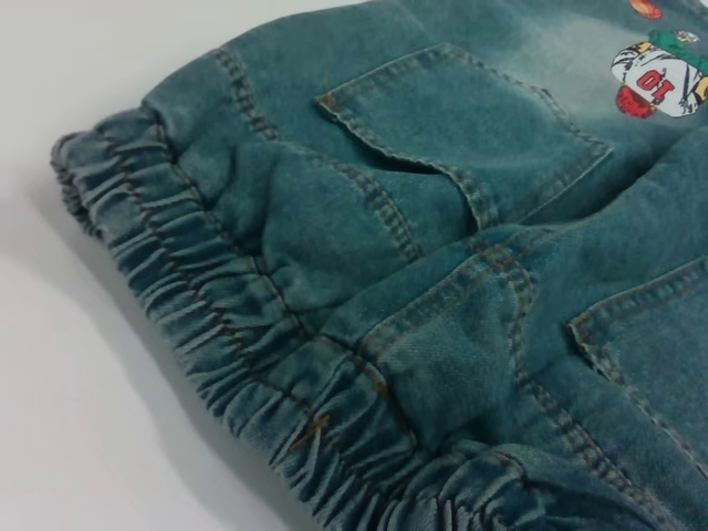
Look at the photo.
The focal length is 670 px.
Between pixel <123, 199> and pixel <670, 208>, the one that lies farther from the camera is pixel <670, 208>.
Between the gathered waist at <189, 288> and pixel <309, 63>, the one that lies farther from the camera is pixel <309, 63>.
Between pixel <127, 308> and pixel <397, 60>, the one that lies farther from the camera is pixel <397, 60>.
The distance of pixel <397, 60> from pixel <361, 318> is about 16.1 cm.
The distance from the camera to pixel <689, 455> is 26.1 cm.
The vector from the gathered waist at <189, 288> to pixel <689, 455> has a length of 20.0 cm.
